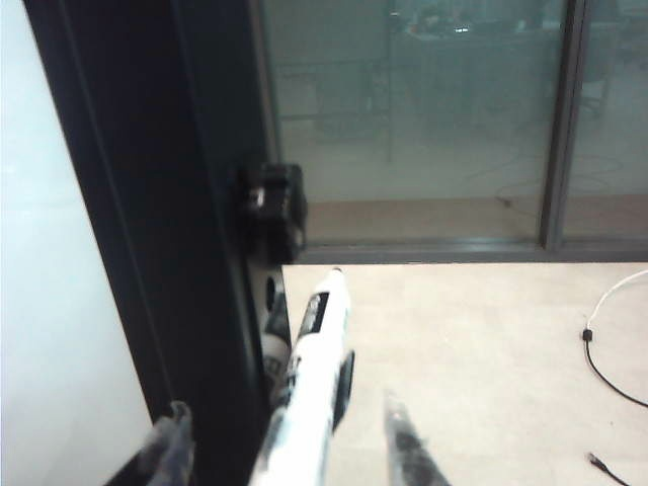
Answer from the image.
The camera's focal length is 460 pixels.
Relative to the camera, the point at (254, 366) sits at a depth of 105 mm.
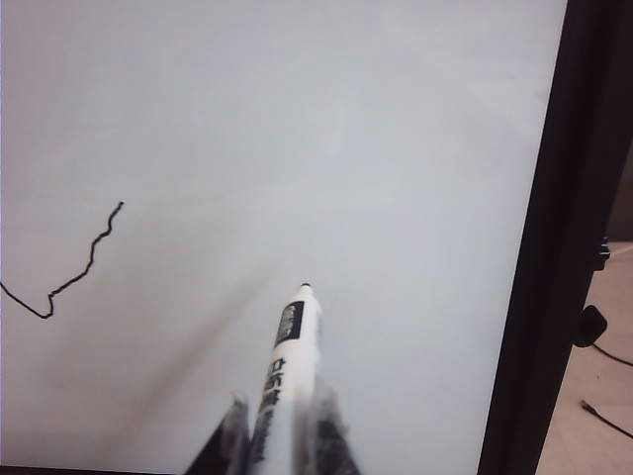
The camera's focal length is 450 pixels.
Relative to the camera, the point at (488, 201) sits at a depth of 243 mm.
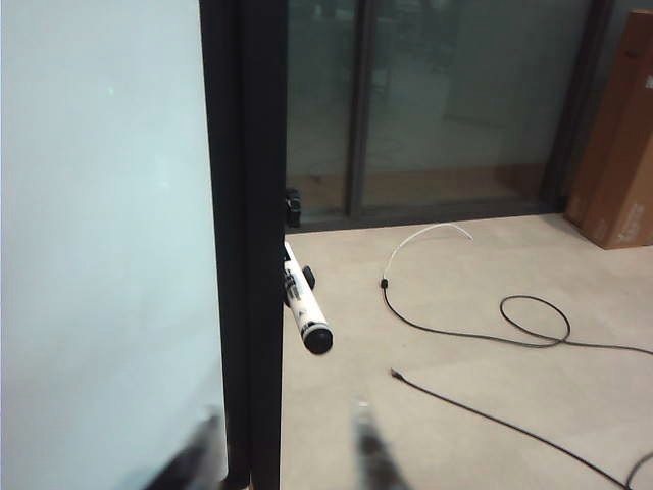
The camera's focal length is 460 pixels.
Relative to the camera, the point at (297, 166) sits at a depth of 1981 mm.
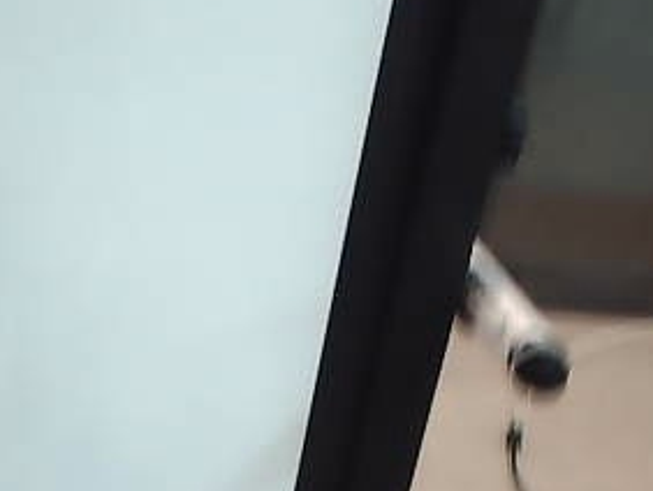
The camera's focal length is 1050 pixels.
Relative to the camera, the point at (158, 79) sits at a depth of 294 mm.
